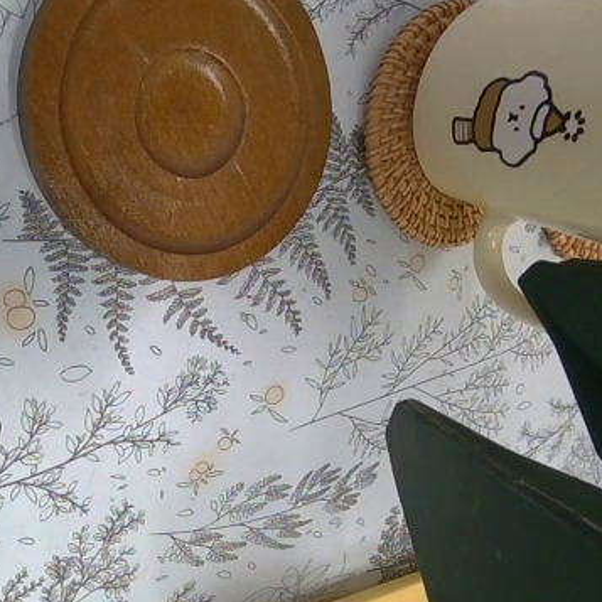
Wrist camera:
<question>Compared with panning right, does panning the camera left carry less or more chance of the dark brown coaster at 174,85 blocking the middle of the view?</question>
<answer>more</answer>
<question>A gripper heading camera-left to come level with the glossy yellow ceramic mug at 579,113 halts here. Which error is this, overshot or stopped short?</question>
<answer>overshot</answer>
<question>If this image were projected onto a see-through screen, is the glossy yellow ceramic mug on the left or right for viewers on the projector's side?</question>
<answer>right</answer>
